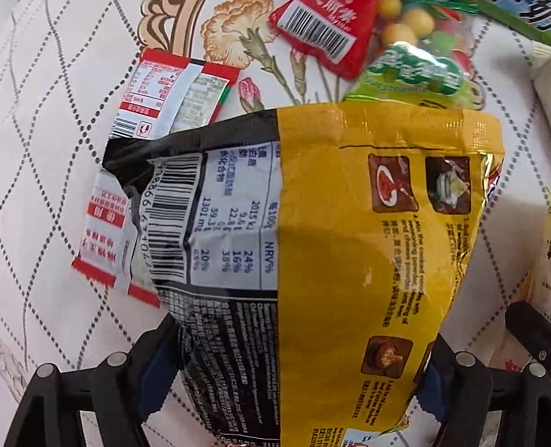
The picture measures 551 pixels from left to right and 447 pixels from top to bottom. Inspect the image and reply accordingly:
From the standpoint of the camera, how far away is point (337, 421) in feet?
0.245

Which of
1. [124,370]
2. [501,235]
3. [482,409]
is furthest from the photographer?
[501,235]

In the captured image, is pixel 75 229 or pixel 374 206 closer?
pixel 374 206

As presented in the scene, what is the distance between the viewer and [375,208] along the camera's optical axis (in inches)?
2.47

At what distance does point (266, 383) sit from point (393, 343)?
39 millimetres

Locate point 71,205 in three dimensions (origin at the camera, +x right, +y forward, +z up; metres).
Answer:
(-0.111, 0.122, 0.010)

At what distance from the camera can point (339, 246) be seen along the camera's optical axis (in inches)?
2.40

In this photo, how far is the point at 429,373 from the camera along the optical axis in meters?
0.066

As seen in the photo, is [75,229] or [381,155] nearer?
[381,155]

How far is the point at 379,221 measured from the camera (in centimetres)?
6.2

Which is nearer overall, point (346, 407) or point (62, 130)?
point (346, 407)

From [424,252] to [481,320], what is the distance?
9.7 cm

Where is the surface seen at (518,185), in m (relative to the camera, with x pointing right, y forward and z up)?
(0.129, 0.106, 0.021)

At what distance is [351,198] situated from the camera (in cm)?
6.4

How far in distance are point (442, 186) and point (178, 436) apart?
18.3 centimetres

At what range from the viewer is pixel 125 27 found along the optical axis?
0.116 m

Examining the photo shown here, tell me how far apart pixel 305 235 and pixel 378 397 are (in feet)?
0.188

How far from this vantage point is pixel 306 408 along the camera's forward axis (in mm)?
74

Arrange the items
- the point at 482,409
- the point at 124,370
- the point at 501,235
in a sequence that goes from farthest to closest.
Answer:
the point at 501,235, the point at 124,370, the point at 482,409

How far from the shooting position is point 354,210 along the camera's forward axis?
6.3 centimetres

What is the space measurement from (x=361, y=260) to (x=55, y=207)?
15.8 centimetres

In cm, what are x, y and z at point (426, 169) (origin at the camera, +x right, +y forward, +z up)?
(3.9, 6.4, 1.4)

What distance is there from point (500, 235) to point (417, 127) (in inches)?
3.72
